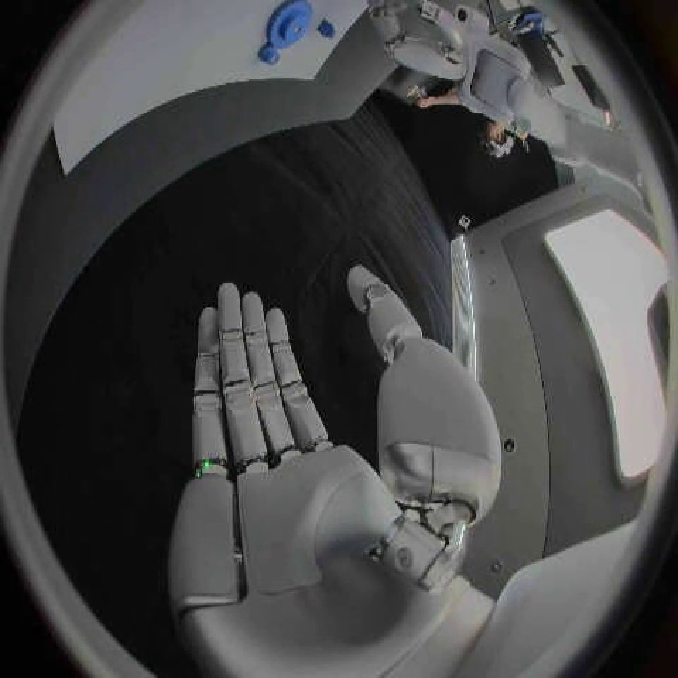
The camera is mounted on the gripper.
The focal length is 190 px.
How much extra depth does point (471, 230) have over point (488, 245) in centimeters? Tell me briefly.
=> The difference in camera distance, point (471, 230) minus point (488, 245), is 38 centimetres.
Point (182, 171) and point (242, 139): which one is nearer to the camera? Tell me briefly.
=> Of point (182, 171) and point (242, 139), nearest the camera position is point (182, 171).
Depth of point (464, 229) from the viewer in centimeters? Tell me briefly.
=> Seen from the camera, point (464, 229) lies at a depth of 229 centimetres.
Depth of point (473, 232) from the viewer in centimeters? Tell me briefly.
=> The distance from the camera to point (473, 232) is 217 centimetres.
